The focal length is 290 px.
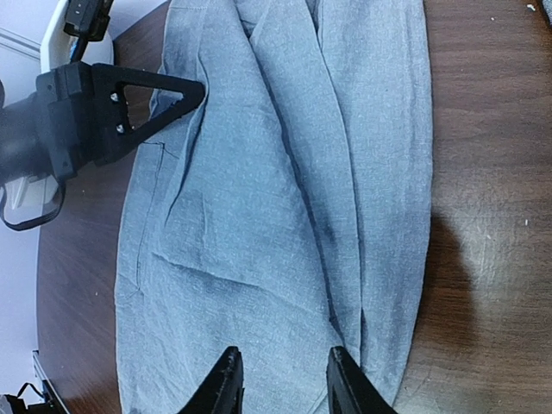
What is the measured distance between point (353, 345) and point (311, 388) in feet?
0.102

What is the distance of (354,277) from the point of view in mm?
137

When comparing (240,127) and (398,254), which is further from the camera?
(240,127)

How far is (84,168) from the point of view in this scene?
364mm

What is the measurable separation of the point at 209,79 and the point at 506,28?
0.653ft

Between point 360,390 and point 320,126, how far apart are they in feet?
0.433

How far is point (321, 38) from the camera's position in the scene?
0.521 ft

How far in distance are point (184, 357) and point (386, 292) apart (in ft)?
0.493

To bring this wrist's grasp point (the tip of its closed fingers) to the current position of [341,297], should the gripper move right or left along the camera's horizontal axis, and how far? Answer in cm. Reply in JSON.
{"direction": "right", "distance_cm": 2.9}

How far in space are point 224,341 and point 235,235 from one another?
2.65 inches

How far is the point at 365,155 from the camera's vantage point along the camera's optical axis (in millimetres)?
146

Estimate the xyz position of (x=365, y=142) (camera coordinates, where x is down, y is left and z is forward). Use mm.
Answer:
(-33, -44, 147)

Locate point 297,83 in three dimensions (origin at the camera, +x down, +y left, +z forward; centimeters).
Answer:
(-7.4, -1.0, 16.6)

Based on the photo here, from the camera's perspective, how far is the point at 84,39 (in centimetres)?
16.1

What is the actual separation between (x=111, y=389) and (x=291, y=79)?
0.370m

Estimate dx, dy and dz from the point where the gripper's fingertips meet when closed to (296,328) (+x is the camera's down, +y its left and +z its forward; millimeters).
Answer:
(6, -6, 44)

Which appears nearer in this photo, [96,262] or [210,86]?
[210,86]

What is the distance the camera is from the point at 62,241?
0.381 metres

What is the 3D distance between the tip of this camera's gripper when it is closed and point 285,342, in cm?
4.9

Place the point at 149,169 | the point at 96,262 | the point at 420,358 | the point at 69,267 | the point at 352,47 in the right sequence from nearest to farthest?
1. the point at 420,358
2. the point at 352,47
3. the point at 149,169
4. the point at 96,262
5. the point at 69,267

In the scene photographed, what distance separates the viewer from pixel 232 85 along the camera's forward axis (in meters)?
0.172

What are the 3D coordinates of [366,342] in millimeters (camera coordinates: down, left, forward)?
(66, -42, 126)

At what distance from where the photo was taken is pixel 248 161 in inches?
6.23

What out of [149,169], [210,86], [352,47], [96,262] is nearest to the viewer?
[352,47]

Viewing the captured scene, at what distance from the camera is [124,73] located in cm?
15.7

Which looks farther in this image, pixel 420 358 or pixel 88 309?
pixel 88 309

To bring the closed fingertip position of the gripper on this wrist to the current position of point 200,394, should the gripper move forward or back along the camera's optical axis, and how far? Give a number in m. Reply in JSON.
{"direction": "back", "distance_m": 0.030}
